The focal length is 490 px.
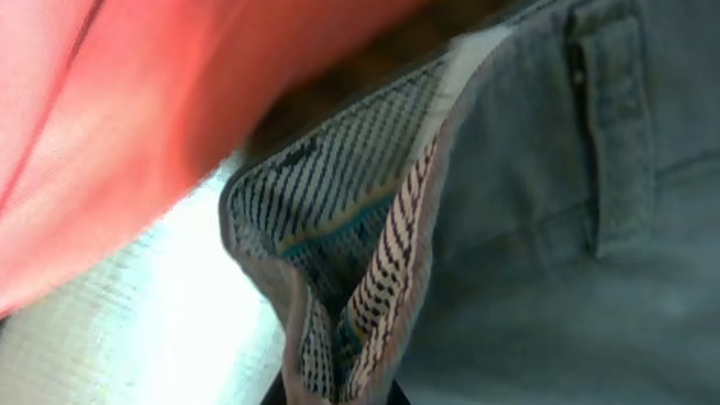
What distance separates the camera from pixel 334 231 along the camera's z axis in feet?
0.331

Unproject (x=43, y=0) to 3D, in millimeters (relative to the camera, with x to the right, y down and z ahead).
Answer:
(-52, -33, 76)

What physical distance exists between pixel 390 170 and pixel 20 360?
104 mm

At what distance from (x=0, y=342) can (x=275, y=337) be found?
6.8cm

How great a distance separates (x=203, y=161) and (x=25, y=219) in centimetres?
3.7

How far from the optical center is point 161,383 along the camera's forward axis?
12.2 centimetres

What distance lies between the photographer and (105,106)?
0.087 m

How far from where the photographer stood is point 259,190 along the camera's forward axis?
0.319 ft

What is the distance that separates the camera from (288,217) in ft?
0.326

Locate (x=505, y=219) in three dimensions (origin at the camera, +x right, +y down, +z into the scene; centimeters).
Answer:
(3.0, 0.3, 10.5)

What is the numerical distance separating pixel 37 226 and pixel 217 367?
0.053 meters

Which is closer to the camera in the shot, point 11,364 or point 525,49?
point 525,49

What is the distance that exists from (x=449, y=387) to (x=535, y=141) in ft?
0.191

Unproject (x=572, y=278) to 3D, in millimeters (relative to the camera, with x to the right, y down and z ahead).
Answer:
(46, 16, 109)

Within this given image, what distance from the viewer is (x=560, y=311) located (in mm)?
111

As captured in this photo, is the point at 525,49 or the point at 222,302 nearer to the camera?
the point at 525,49

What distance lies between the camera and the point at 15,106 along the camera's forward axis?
8.3 cm

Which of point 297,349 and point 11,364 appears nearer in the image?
point 297,349

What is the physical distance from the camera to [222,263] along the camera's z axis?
110 mm

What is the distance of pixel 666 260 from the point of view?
10.9 cm

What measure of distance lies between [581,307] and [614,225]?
0.065 feet
